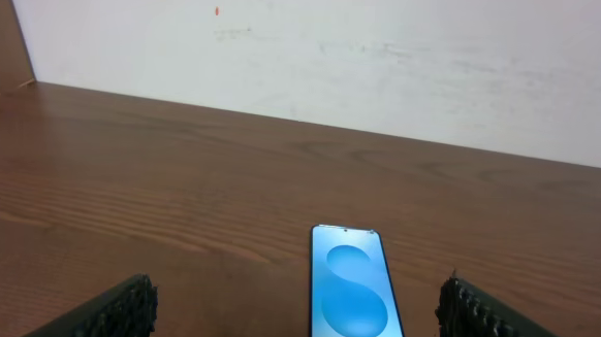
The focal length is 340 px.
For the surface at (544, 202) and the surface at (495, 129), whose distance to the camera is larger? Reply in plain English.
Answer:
Looking at the surface at (544, 202) and the surface at (495, 129), the one further back is the surface at (495, 129).
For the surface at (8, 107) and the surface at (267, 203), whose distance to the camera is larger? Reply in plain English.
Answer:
Looking at the surface at (8, 107) and the surface at (267, 203), the one further back is the surface at (8, 107).
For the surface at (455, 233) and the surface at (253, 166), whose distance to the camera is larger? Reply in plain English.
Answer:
Looking at the surface at (455, 233) and the surface at (253, 166), the one further back is the surface at (253, 166).
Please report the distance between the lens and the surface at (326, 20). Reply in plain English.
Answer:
Relative to the camera, the surface at (326, 20) sits at a depth of 53.9 cm.
